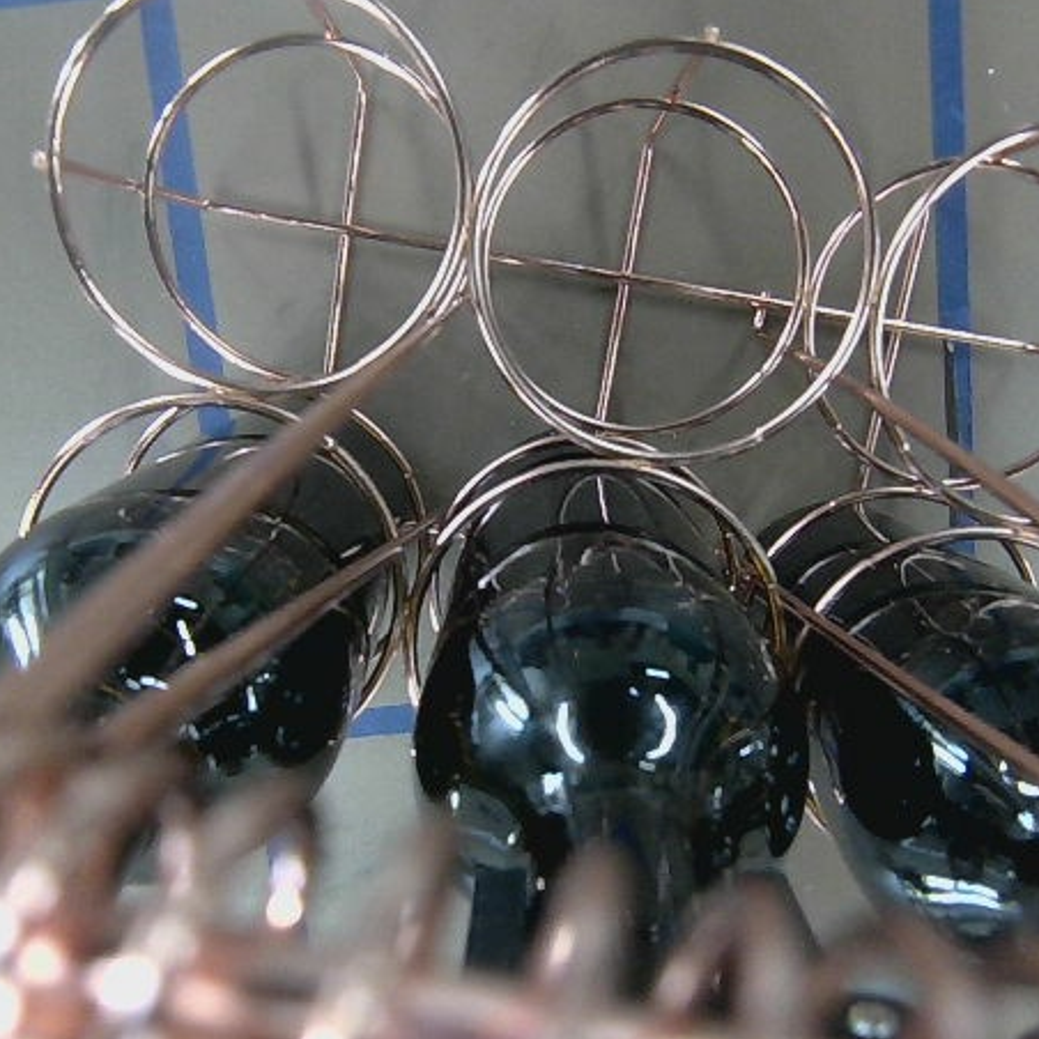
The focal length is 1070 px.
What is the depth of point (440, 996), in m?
0.12
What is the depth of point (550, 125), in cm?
32.5
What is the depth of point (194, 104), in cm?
32.3
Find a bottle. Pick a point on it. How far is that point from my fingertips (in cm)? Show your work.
Where the fingertips would meet: pixel (628, 927), depth: about 16.0 cm
Bottle: pixel (578, 750), depth: about 16.5 cm
Ahead = object depth - fingertip depth = 16.5 - 16.0 = 0.5 cm
Right of the fingertips: about -0.7 cm
Down from the fingertips: about -2.6 cm
Distance = sqrt(ahead^2 + right^2 + down^2) = sqrt(0.5^2 + (-0.7)^2 + (-2.6)^2) = 2.7 cm
